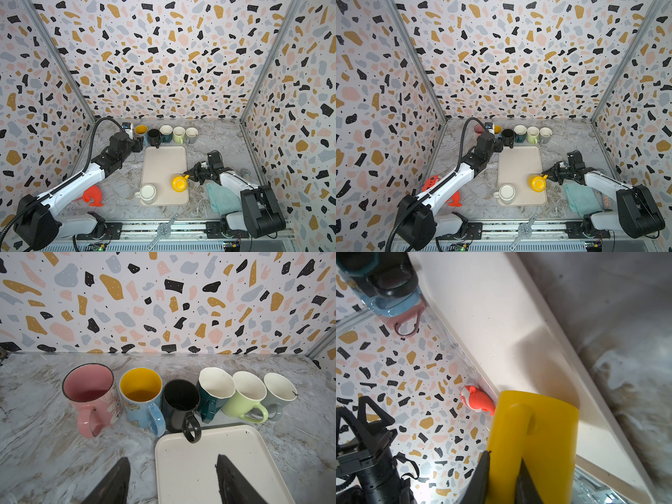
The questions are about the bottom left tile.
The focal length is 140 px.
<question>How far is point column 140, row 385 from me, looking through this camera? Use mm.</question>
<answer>326 mm</answer>
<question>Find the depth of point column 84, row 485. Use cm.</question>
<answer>26.6 cm</answer>
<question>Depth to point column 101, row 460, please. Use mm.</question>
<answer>294 mm</answer>
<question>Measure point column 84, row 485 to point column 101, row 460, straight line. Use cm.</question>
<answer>4.5 cm</answer>
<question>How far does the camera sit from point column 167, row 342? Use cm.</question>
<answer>52.1 cm</answer>
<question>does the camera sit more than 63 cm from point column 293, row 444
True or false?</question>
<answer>false</answer>
